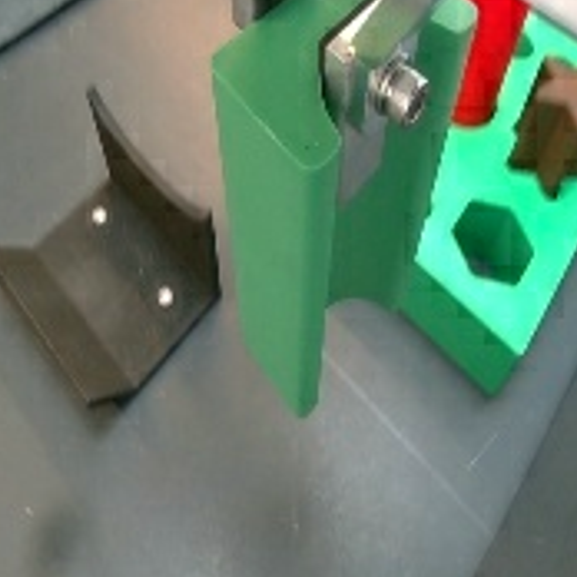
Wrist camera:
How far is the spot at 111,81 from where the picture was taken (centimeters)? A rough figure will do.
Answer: The camera is 45 centimeters from the spot at 111,81.
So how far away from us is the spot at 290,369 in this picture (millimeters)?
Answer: It's about 176 millimeters away.
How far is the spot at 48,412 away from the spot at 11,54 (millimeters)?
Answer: roughly 274 millimeters
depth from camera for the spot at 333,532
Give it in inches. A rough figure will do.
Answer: 12 inches.
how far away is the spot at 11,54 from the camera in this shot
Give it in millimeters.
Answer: 461 millimeters or so.
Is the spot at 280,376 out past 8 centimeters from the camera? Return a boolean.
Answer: true
